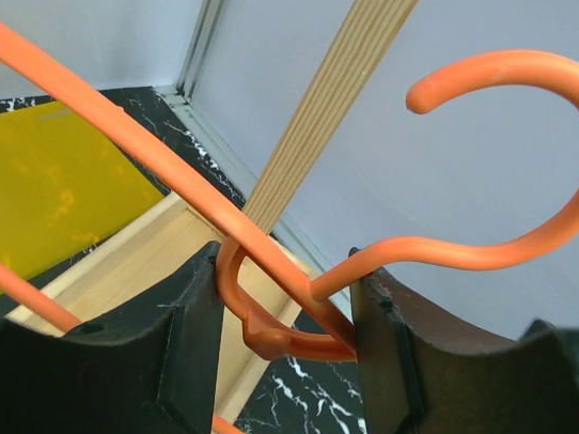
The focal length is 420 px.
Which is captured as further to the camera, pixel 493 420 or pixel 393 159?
pixel 393 159

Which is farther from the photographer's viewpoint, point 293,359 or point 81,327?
point 293,359

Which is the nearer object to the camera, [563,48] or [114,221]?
[563,48]

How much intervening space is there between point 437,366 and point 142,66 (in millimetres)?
809

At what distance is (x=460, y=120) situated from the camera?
0.529 m

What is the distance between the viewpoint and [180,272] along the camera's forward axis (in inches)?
4.52

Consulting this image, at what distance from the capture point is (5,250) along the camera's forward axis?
1.591 ft

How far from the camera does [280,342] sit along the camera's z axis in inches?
5.37

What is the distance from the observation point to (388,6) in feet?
1.144

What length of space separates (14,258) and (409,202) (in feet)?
1.707

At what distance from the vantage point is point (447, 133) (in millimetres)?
547

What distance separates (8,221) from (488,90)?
0.604 m

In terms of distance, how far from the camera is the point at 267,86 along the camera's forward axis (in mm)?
724

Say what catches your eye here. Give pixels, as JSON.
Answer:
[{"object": "hanger", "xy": [510, 64]}]

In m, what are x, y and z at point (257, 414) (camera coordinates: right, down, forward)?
(-0.037, 0.231, 0.493)

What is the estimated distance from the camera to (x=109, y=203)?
23.06 inches

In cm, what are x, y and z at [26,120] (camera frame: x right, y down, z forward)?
(-38.5, -14.2, 60.7)

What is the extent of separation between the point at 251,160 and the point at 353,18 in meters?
0.451
